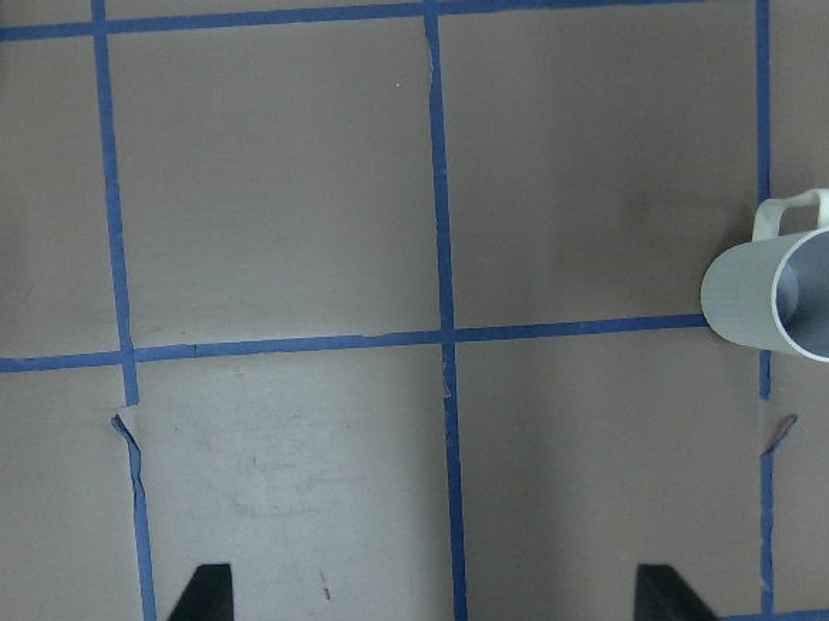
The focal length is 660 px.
> I need the offset from my fingertips to the cup at pixel (772, 293) along my own left/right, up/down and forward/back axes.
0.227 meters right, 0.062 meters up and 0.244 meters forward.
